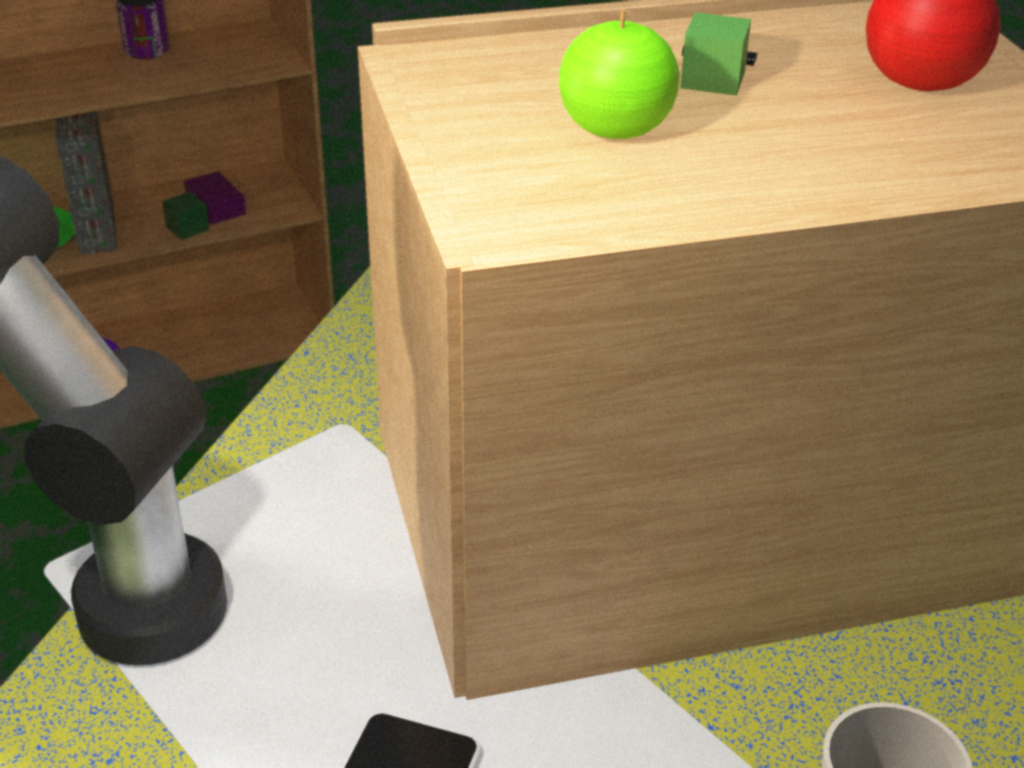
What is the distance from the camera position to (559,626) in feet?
2.888

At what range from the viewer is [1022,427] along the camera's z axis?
87.7 cm

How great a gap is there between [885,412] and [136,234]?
1871mm

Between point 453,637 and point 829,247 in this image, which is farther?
point 453,637

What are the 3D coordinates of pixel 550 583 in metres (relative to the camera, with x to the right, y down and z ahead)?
(0.023, 0.122, 0.855)

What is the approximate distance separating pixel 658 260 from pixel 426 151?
0.530ft

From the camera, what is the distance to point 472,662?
0.880 m

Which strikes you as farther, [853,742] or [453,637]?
[453,637]

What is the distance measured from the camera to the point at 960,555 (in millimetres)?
938

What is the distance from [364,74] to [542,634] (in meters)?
0.376

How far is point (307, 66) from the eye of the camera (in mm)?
2358

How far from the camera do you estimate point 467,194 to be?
2.510 ft

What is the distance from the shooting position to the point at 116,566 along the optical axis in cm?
89.2

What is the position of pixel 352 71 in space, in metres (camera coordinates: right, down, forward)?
(-0.420, -0.823, 3.687)

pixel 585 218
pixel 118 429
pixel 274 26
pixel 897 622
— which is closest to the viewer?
pixel 585 218

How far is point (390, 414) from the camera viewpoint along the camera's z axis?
3.373ft

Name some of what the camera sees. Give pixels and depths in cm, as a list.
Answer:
- cube (715, 53): 85.5 cm

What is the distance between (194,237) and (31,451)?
5.490 ft
